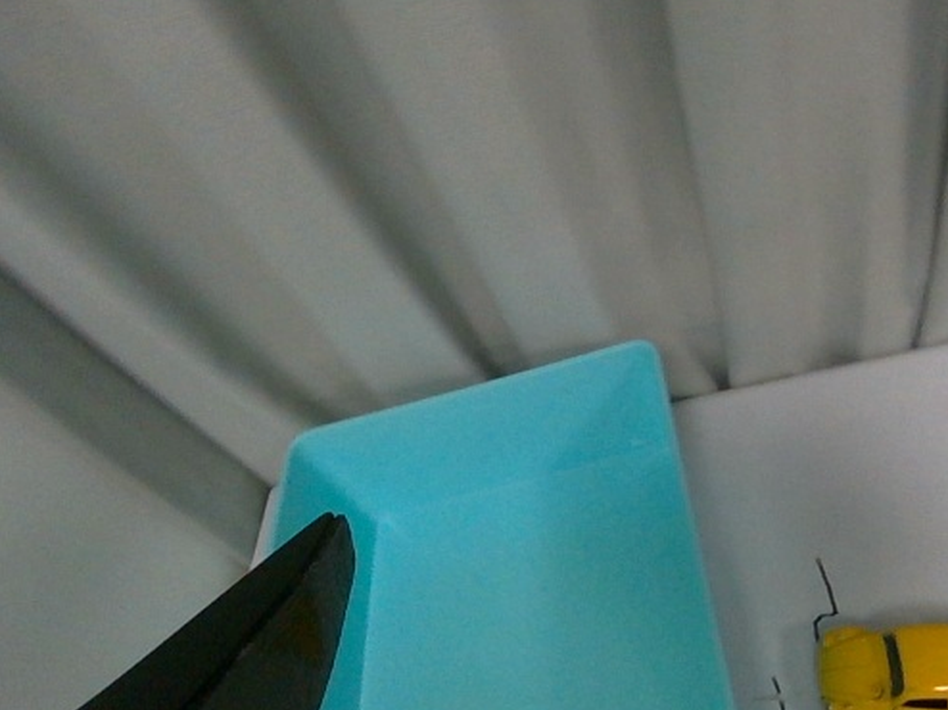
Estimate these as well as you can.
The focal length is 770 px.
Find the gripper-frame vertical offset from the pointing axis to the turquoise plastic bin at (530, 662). You'd move 31.1 cm down.
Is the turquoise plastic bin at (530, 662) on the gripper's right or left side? I'd say left.
